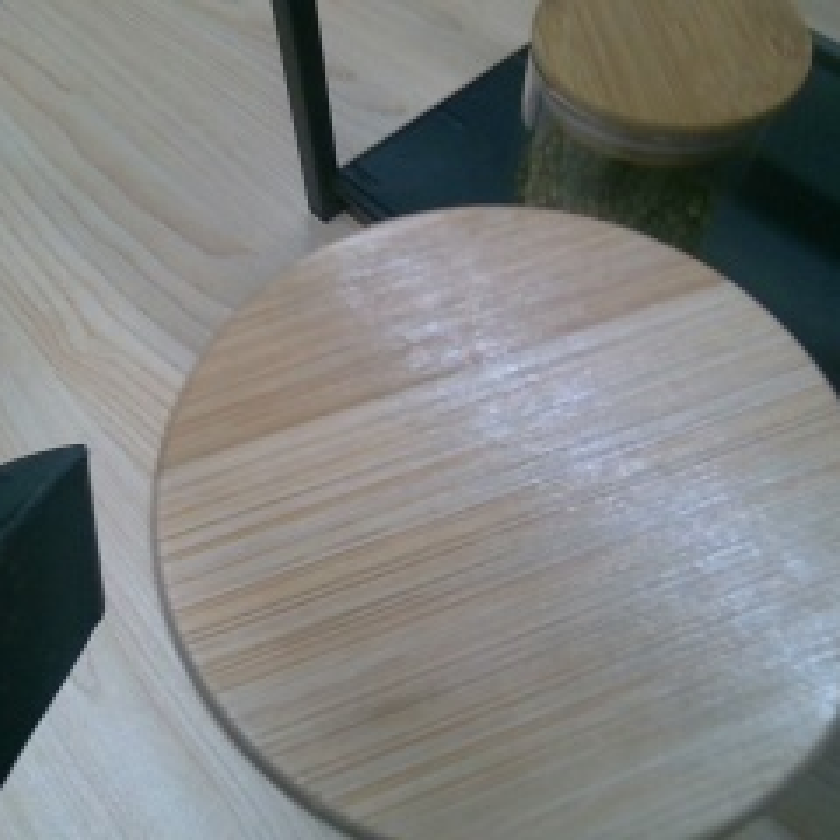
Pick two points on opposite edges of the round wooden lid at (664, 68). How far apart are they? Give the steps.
Physical size ≈ 6.4 cm
Opposite edges: (537, 68), (806, 68)
Size in the image = 806 - 537 = 269 px
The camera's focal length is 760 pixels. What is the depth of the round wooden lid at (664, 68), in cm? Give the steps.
Depth = focal length * physical size / size in the image = 760 * 6.4 / 269 = 18.1 cm
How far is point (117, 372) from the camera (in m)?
0.300
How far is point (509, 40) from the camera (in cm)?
37.8
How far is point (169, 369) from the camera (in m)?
0.300
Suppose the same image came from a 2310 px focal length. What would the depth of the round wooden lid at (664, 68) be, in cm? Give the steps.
Depth = focal length * physical size / size in the image = 2310 * 6.4 / 269 = 55.0 cm
